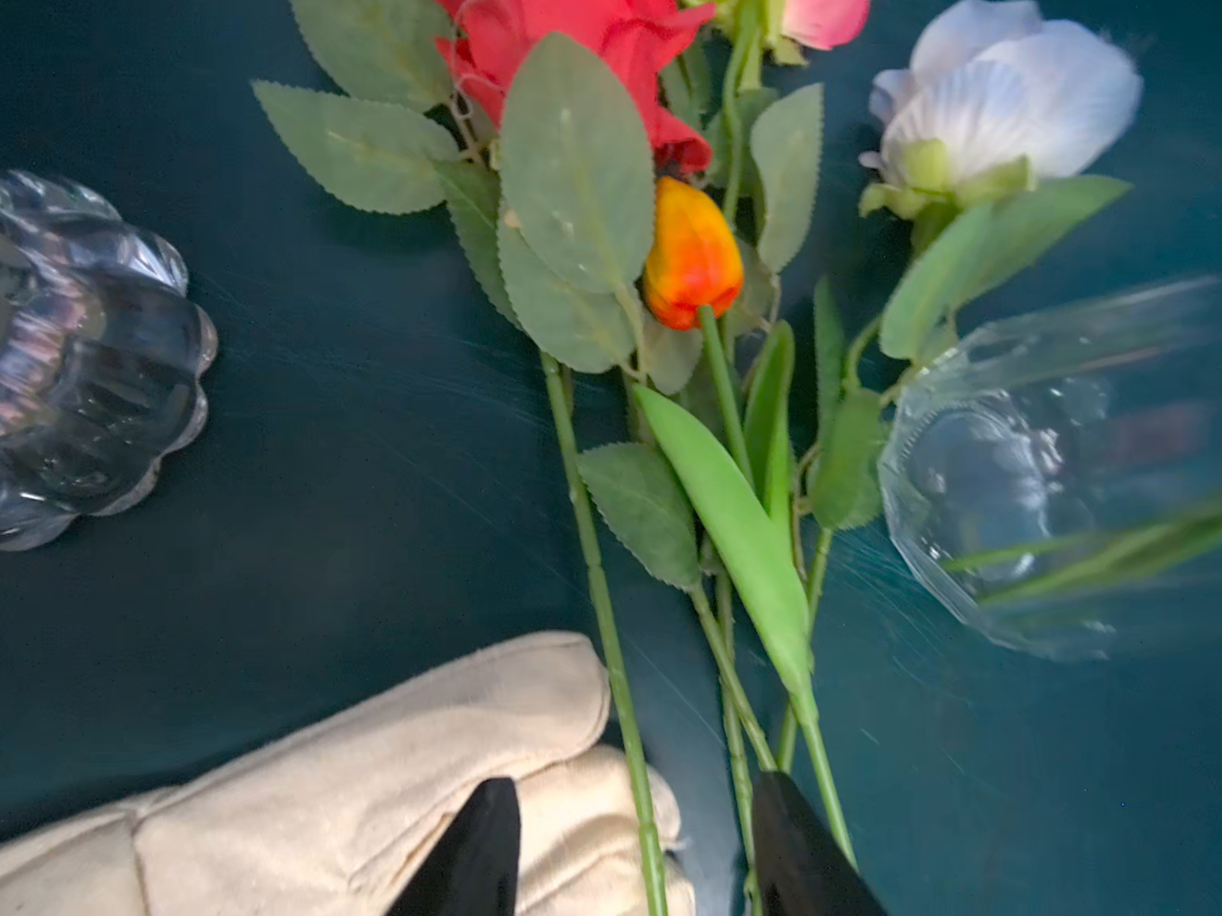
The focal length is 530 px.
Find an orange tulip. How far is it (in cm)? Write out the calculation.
Location: (693, 271)
Endpoints: (651, 251), (741, 263)
Span in the image = √((741 − 651)² + (263 − 251)²) = 91 px
True span ≈ 2.7 cm
Distance from the camera = focal length × true span / span in the image = 530 × 2.7 / 91 = 15.7 cm
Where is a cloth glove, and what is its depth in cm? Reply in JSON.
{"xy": [308, 828], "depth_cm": 13.8}
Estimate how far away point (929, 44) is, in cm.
18.2
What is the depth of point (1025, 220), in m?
0.17
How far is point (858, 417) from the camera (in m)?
0.17
